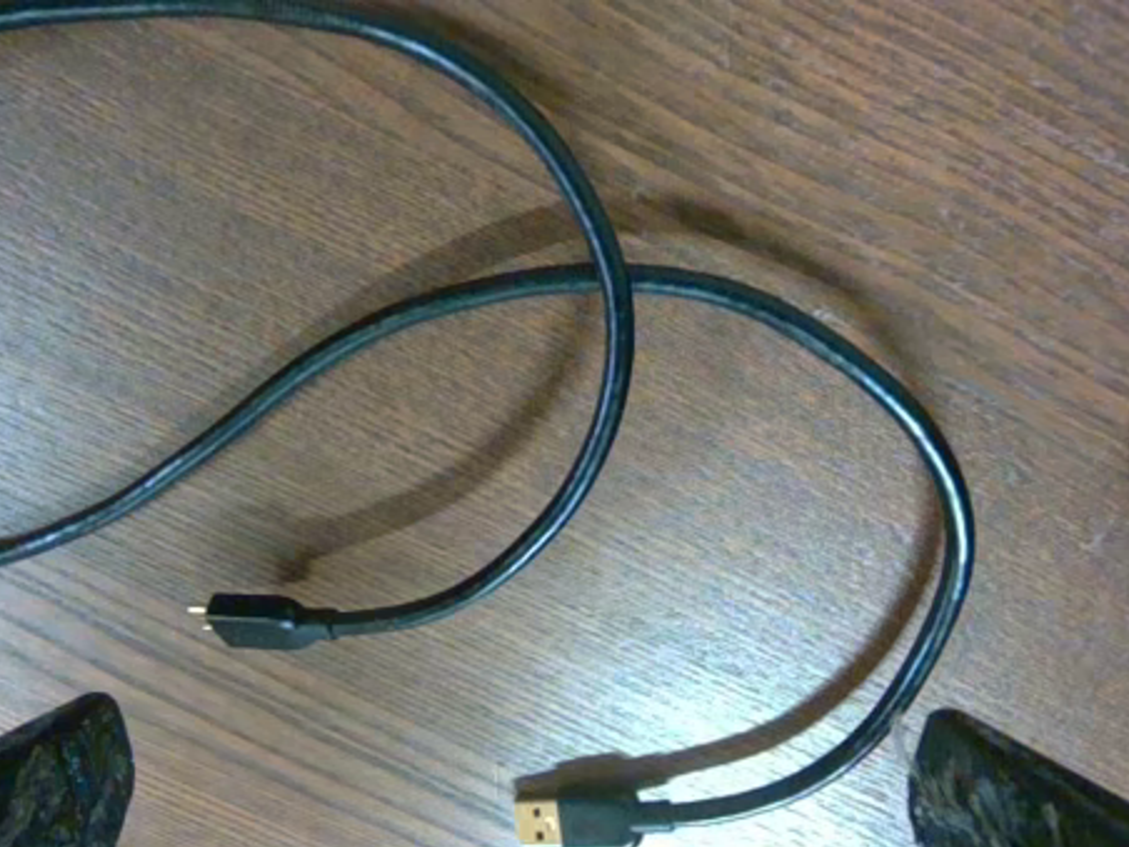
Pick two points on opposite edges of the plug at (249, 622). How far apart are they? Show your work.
Real size ~ 2.7 cm
Opposite edges: (206, 622), (325, 622)
Size in pixels = 325 - 206 = 119 px
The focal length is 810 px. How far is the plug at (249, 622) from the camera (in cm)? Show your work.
Depth = focal length * real size / size in pixels = 810 * 2.7 / 119 = 18.4 cm
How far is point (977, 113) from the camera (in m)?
0.15
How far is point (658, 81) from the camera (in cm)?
15.6
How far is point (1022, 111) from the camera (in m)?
0.15
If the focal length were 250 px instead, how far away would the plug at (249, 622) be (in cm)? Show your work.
Depth = focal length * real size / size in pixels = 250 * 2.7 / 119 = 5.7 cm
